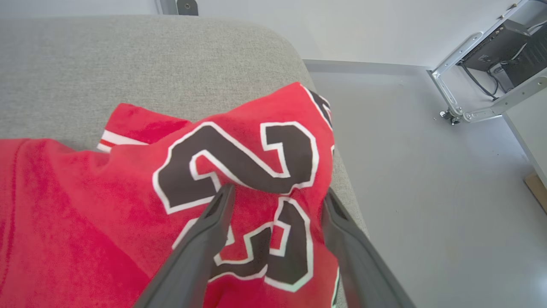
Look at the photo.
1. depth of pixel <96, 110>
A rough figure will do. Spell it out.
nineteen centimetres
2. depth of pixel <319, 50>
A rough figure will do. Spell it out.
seventy-one centimetres
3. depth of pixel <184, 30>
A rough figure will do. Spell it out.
twenty-eight centimetres
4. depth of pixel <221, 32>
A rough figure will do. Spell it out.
twenty-nine centimetres
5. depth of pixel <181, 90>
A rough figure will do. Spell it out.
twenty-two centimetres
